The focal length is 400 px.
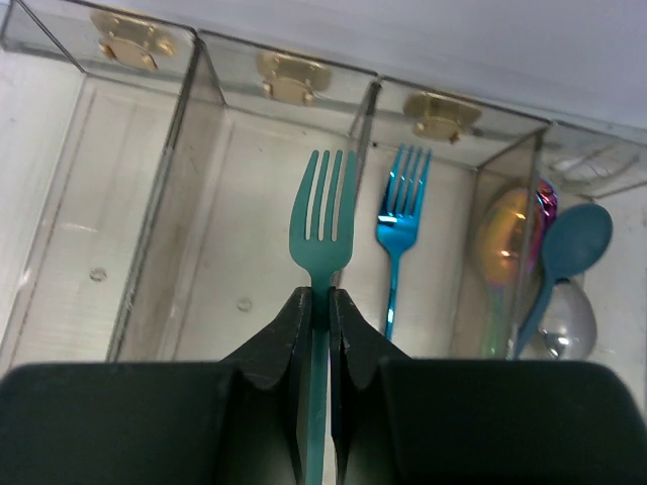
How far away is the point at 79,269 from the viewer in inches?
8.28

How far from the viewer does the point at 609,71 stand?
8.47 inches

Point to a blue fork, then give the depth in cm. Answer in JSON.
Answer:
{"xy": [399, 227], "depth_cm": 22.5}

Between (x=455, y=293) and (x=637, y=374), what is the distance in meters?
0.12

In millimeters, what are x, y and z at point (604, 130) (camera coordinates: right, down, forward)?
(188, -73, 260)

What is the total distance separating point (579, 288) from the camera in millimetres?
229

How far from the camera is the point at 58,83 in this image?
222mm

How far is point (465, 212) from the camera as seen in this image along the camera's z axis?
0.770 feet

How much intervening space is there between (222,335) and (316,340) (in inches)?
3.95

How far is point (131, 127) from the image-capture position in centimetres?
22.2

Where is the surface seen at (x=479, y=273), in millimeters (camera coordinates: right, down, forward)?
(91, 18, 227)

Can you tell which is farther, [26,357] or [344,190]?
[26,357]

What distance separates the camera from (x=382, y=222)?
8.86 inches

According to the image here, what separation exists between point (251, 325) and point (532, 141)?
0.17m

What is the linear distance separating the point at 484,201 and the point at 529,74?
0.253ft

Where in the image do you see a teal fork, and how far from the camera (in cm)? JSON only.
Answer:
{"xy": [328, 227], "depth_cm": 14.0}

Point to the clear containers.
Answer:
(207,192)

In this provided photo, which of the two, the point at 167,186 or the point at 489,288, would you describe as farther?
the point at 489,288

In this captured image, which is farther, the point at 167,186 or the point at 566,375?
the point at 167,186

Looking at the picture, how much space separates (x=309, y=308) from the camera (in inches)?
4.98
